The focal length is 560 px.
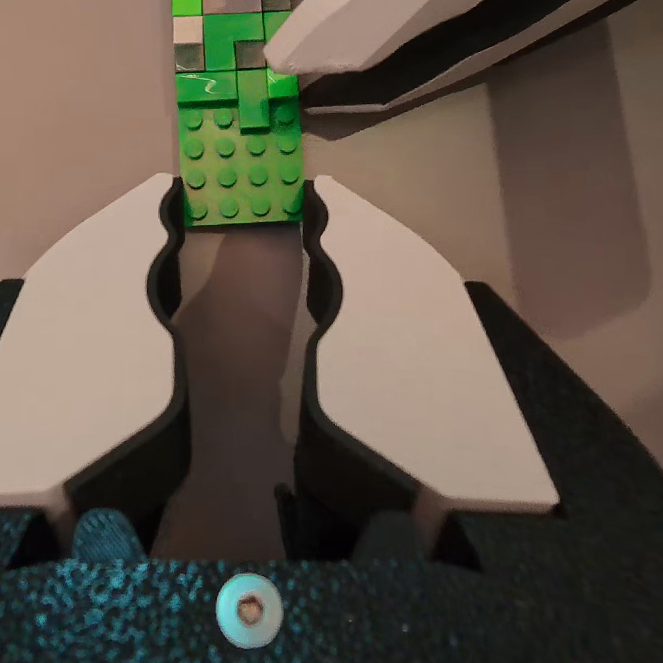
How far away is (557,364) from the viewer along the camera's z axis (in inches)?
3.47

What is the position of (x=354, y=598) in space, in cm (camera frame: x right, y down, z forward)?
(0.1, 2.3, 5.7)

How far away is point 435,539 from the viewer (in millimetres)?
74

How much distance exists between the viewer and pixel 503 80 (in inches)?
6.89

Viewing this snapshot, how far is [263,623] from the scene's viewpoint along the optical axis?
0.058 m

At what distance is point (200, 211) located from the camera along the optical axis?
134 millimetres

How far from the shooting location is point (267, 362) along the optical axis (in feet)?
0.489

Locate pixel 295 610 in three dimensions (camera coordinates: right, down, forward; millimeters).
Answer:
(-4, 24, 56)

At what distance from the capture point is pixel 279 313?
0.492 ft

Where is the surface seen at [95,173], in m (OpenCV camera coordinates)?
(-0.061, -0.040, 0.130)

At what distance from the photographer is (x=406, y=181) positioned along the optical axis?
16.3 cm

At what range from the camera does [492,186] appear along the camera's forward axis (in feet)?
0.570
